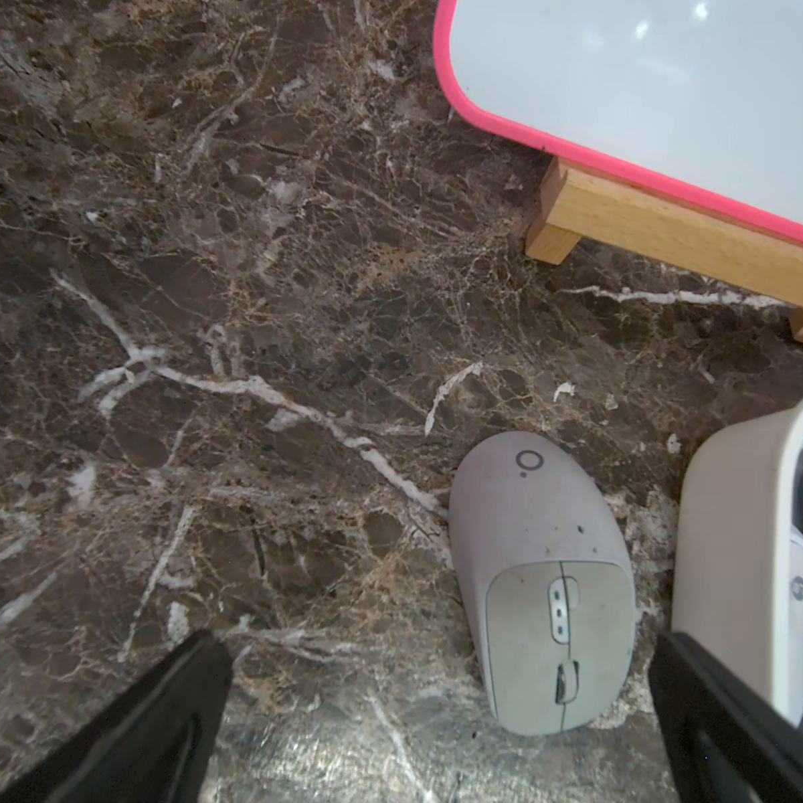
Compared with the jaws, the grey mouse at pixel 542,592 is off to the right.
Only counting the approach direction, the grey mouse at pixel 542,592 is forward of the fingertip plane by 1.9 in.
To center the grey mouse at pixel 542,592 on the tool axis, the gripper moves 1.4 in right and 1.5 in down.
